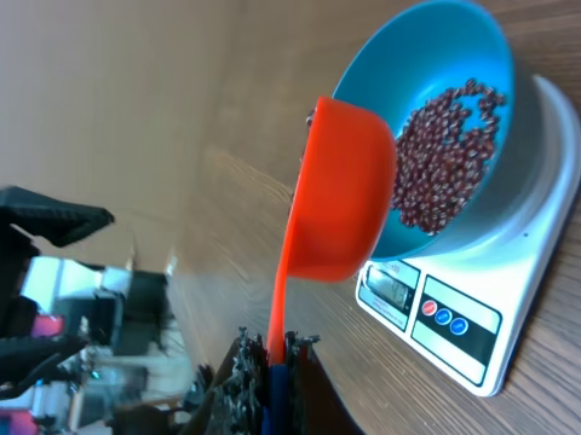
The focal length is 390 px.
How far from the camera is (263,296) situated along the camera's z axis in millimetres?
584

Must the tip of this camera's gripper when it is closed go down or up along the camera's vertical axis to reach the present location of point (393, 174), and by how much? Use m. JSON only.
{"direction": "up", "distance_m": 0.048}

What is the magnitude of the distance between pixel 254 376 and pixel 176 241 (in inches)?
41.02

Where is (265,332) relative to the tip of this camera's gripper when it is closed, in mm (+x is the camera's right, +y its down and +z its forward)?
(-34, 129, 461)

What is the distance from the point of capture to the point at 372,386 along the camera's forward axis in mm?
365

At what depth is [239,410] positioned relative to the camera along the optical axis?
61 millimetres

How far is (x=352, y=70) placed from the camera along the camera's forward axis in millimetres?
305

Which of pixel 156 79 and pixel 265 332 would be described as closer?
pixel 265 332

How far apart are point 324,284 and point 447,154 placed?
0.741 feet

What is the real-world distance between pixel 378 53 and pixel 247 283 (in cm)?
43.6

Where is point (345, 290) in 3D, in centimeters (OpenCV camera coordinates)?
(5.9, 7.8, 42.2)

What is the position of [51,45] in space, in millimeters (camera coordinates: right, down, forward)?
(-488, -352, 786)

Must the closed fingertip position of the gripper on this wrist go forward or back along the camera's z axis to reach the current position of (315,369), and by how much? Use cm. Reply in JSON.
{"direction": "back", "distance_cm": 2.0}

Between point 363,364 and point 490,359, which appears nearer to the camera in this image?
point 490,359

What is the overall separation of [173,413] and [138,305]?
2647 mm

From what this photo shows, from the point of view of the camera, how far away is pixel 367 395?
36.9cm

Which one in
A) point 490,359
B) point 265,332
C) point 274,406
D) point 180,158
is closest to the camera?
point 274,406

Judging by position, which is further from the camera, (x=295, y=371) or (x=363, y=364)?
(x=363, y=364)

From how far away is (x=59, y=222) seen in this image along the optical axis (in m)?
0.298

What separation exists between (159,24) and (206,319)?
645mm

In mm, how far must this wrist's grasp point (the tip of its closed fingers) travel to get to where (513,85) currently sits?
167

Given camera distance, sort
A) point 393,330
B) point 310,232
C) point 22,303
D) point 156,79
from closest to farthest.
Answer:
1. point 310,232
2. point 22,303
3. point 393,330
4. point 156,79

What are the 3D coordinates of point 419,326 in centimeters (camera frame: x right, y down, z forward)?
(10.2, 8.7, 31.2)

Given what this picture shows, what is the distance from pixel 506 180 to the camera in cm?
19.7

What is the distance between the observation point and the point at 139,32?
0.847m

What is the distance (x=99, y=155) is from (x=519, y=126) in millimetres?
913

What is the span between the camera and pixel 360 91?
0.317m
